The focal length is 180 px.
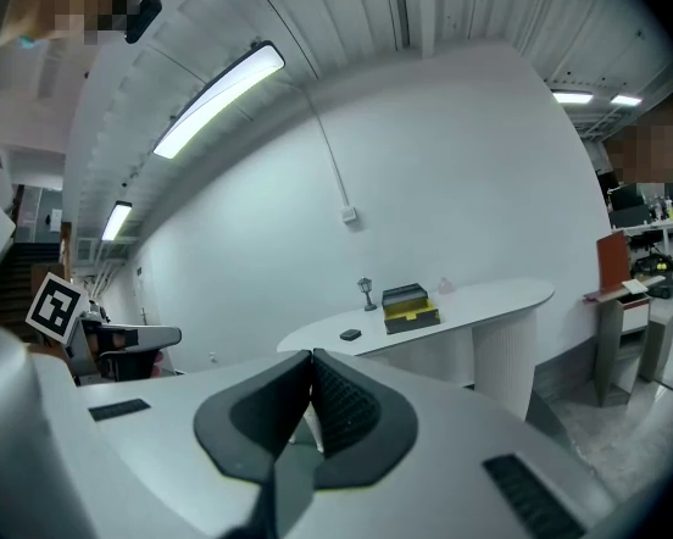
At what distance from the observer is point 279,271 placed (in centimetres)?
132.1

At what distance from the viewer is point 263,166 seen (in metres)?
1.313

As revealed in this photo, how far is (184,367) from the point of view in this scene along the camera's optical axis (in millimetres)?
1910

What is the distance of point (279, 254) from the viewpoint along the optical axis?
4.305 ft

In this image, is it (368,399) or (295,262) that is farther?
(295,262)

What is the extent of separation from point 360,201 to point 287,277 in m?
0.731

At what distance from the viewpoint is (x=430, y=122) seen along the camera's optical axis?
3.086ft

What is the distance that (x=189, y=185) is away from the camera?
1647 mm

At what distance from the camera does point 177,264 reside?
5.814ft

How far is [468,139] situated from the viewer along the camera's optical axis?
885 millimetres

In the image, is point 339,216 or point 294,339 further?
point 339,216

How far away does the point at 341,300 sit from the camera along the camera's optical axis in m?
1.197

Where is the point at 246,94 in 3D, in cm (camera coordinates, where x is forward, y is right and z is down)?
(107.9, -73.8, -150.5)

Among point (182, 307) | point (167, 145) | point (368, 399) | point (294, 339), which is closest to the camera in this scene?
point (368, 399)

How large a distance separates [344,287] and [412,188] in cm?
74.7

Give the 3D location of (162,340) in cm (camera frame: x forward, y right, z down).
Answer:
(15.4, -20.0, 8.7)

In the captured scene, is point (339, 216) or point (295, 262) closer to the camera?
point (339, 216)

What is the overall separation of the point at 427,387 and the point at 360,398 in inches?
1.10

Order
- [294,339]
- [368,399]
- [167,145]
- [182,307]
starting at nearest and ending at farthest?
[368,399] → [294,339] → [167,145] → [182,307]

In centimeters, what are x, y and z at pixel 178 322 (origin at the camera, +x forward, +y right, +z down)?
(184.8, -201.4, 71.8)

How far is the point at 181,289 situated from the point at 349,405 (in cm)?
253.7

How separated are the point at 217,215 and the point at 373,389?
191.9 centimetres

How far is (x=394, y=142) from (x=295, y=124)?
801 mm
